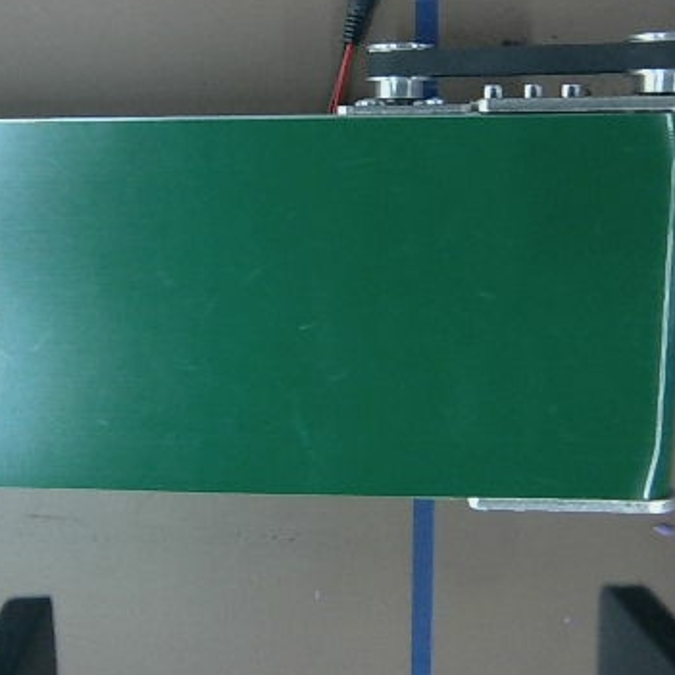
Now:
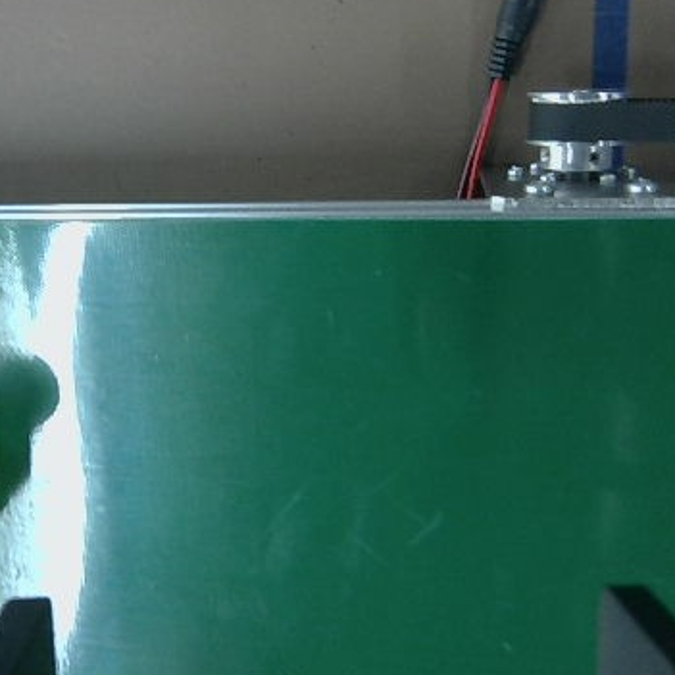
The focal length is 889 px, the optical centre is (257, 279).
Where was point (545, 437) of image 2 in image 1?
[375, 272]
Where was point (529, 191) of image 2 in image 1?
[364, 108]
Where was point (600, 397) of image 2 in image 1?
[411, 241]
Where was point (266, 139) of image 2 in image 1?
[185, 87]
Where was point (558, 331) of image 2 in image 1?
[382, 196]
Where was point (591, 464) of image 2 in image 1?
[406, 290]
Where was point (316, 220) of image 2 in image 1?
[220, 121]
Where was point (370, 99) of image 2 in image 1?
[260, 57]
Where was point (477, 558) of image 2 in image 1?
[332, 363]
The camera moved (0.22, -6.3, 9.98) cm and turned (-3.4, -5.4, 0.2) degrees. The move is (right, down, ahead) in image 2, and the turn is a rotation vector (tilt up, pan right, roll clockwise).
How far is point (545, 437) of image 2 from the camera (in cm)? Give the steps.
Match in image 1: (375, 272)
Lens distortion: small
With the camera's turn undone = (375, 272) rotated by (3.4, 5.4, -0.2) degrees = (462, 218)
Disparity in y = 218 - 437 = -219 px
Pixels from centre = 218 - 279 = -61 px
Depth = (focal length × move down - pixels from centre × move ahead) / disparity = (889 × (-6.3) - (-61) × 9.98) / (-219) = (-5600.7 - (-608.78)) / (-219) = -4991.92 / (-219) = 22.8 cm
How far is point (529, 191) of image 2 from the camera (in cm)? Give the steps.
Match in image 1: (364, 108)
Lens distortion: small
With the camera's turn undone = (364, 108) rotated by (3.4, 5.4, -0.2) degrees = (452, 49)
Disparity in y = 49 - 191 = -142 px
Pixels from centre = 49 - 279 = -230 px
Depth = (focal length × move down - pixels from centre × move ahead) / disparity = (889 × (-6.3) - (-230) × 9.98) / (-142) = (-5600.7 - (-2295.4)) / (-142) = -3305.3 / (-142) = 23.3 cm
